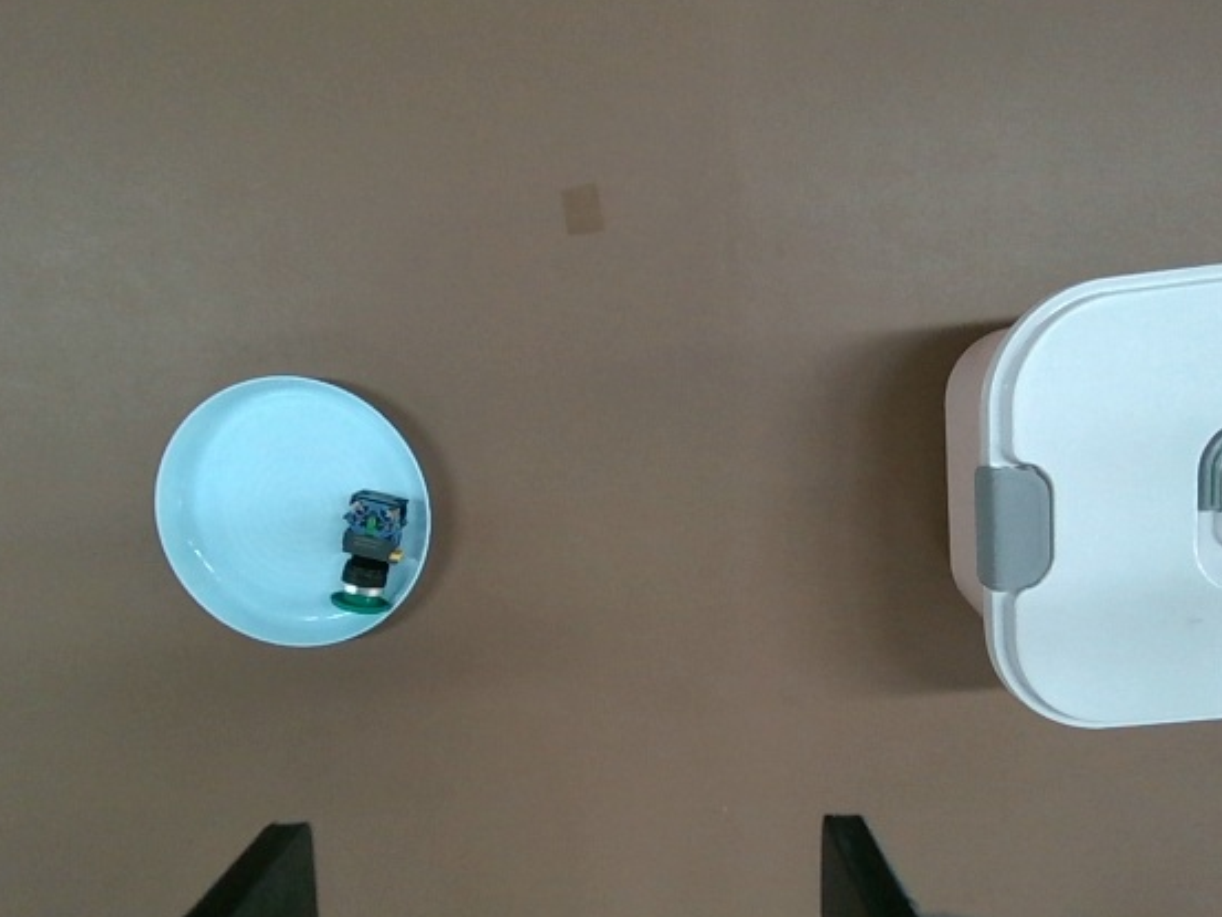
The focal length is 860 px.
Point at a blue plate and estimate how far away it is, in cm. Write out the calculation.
Position in the image: (270, 456)
Edges: (155, 511), (427, 511)
Size in pixels = 427 - 155 = 272 px
True size ≈ 18.2 cm
Depth = focal length · true size / size in pixels = 860 · 18.2 / 272 = 57.5 cm
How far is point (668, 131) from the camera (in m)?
0.540
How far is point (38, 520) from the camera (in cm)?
59.0
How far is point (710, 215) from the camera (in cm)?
55.0
